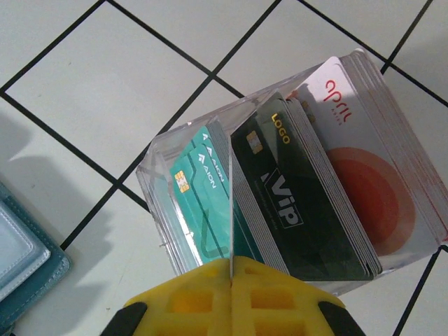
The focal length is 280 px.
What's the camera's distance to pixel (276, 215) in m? 0.143 m.
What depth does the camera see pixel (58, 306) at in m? 0.158 m.
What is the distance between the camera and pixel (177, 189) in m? 0.155 m.
